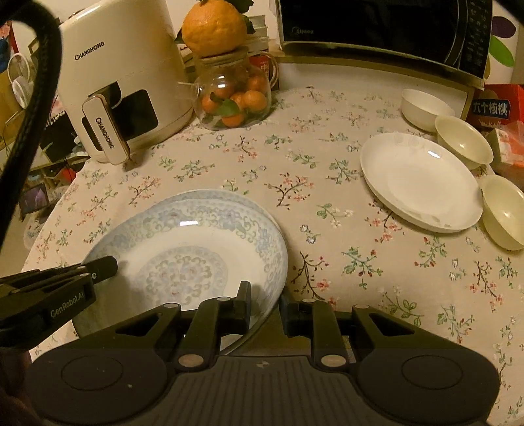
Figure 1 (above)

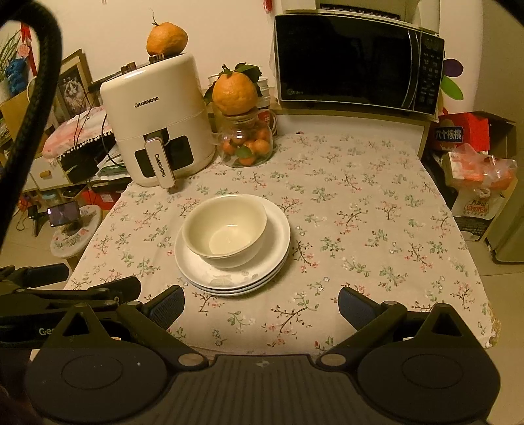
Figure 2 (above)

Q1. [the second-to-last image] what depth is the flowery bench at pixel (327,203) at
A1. approx. 259mm

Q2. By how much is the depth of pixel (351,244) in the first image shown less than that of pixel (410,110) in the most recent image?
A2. 295mm

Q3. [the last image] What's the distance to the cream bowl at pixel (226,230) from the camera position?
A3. approx. 367mm

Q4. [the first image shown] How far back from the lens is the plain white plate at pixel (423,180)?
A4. approx. 271mm

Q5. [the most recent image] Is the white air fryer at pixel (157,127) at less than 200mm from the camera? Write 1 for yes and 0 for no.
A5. 0

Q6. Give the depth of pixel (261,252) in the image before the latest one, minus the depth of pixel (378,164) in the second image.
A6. -370mm

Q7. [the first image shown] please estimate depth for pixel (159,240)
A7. approx. 208mm

